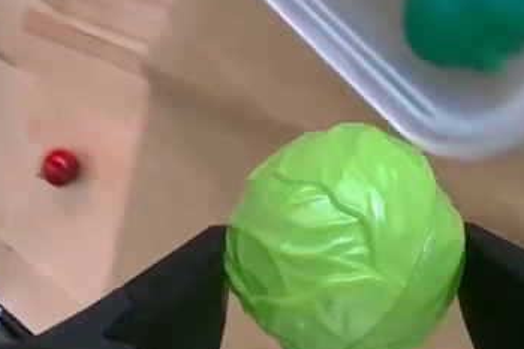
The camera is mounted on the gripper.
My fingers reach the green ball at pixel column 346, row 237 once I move 0.3 centimetres left, 1.3 centimetres up and 2.0 centimetres back.
